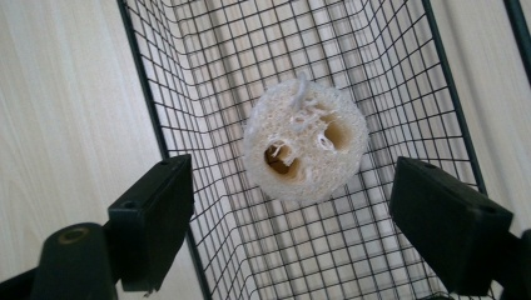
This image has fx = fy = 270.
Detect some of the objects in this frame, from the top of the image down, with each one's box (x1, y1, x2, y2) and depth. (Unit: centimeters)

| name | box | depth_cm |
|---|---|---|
| black wire basket | [119, 0, 485, 299] | 21.7 |
| beige loofah sponge | [243, 76, 368, 202] | 13.3 |

